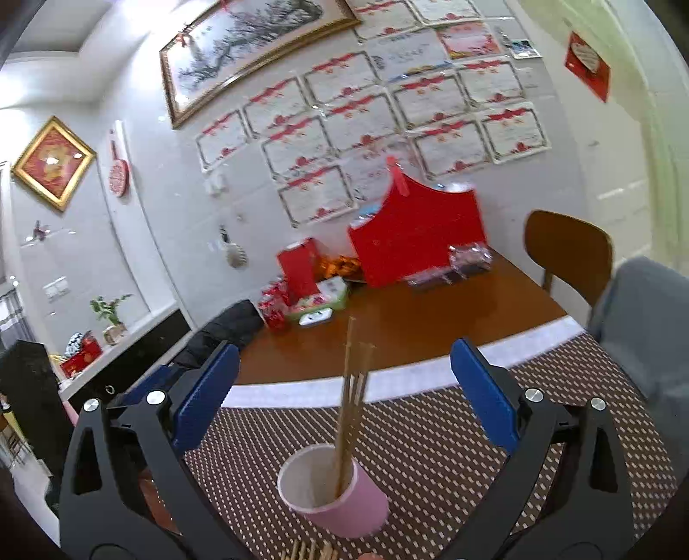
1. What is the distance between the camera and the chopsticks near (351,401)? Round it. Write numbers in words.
Twenty centimetres
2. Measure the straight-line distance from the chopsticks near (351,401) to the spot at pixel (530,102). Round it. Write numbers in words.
One hundred fifteen centimetres
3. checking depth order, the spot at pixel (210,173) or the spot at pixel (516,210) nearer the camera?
The spot at pixel (516,210)
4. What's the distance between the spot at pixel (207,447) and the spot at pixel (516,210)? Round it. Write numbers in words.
One hundred nineteen centimetres
